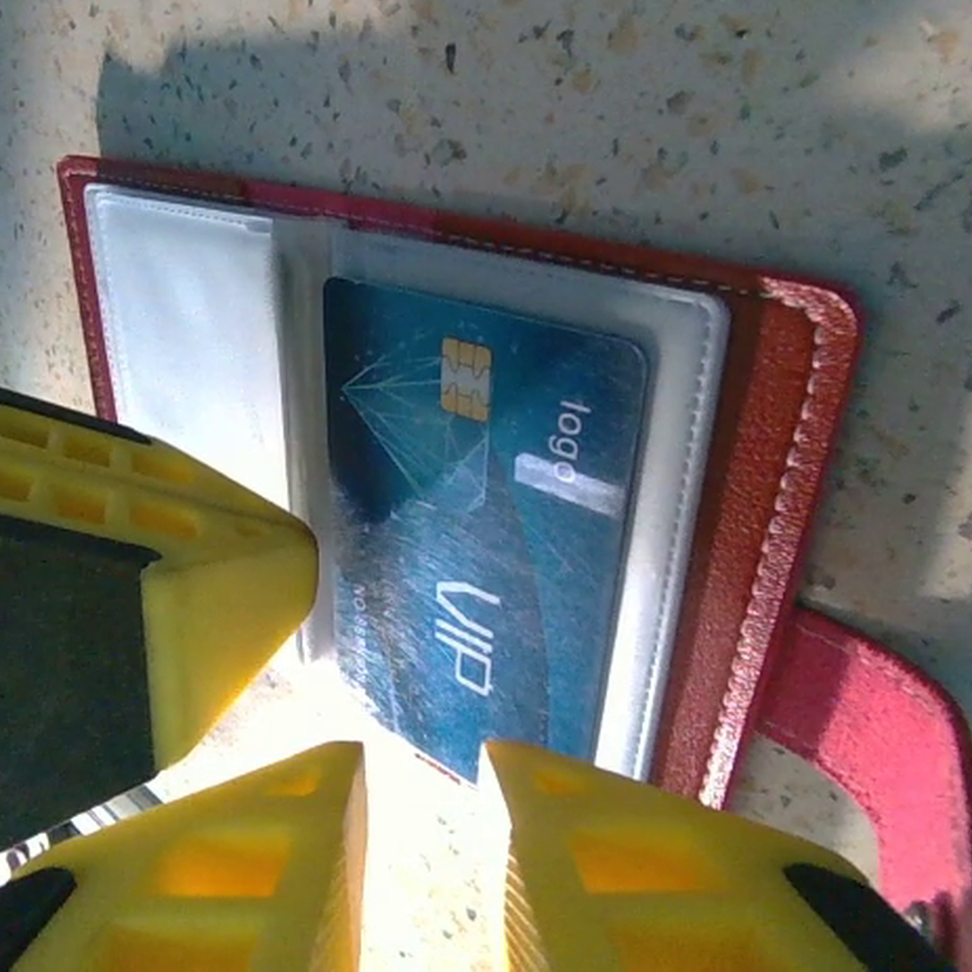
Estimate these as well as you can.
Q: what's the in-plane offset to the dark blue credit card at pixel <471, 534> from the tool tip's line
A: 0.8 cm to the right and 0.8 cm up
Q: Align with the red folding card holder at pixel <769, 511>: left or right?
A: Right
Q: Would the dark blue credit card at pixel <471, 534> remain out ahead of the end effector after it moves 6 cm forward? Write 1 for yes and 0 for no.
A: 0
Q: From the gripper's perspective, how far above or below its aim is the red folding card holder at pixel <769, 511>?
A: 2.6 cm up
